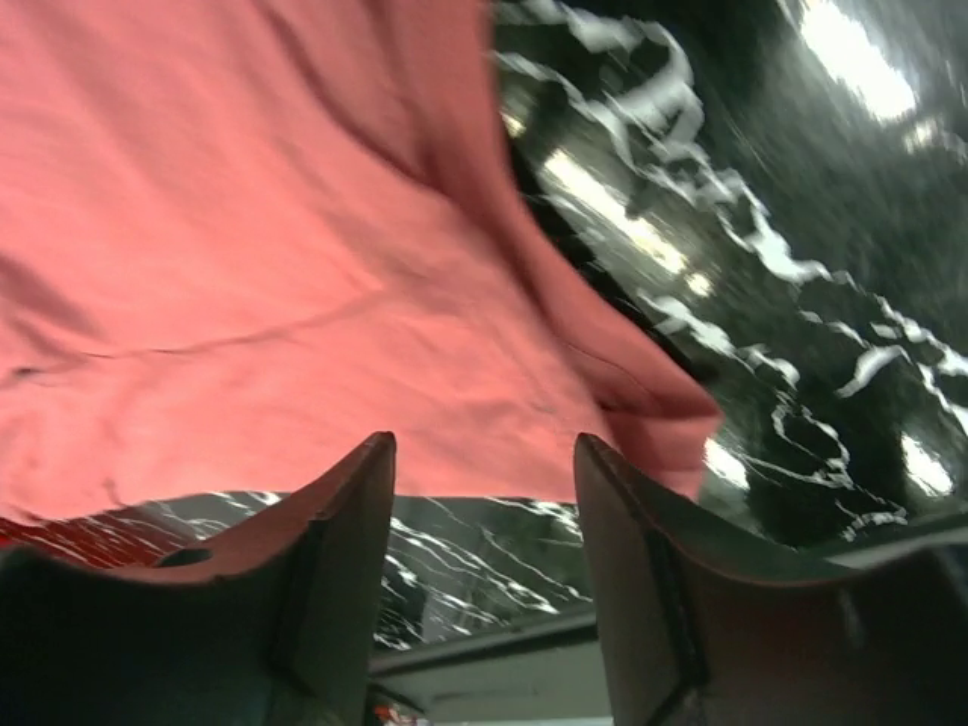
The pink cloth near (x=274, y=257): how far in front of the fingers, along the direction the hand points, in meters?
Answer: approx. 0.074 m
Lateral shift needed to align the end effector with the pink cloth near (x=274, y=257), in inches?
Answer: left 2.7 in
